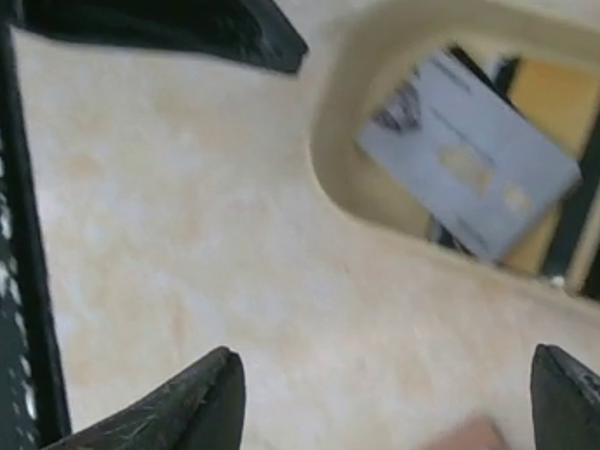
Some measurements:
Judging by true size rather than image size, which is smaller: the grey credit card or the oval tan tray at column 430, row 16?
The grey credit card
Looking from the grey credit card in the image, is the oval tan tray at column 430, row 16 up or down?
Up
Please say which way the oval tan tray at column 430, row 16 must be moved horizontally for it to be centred in this photo.
Left
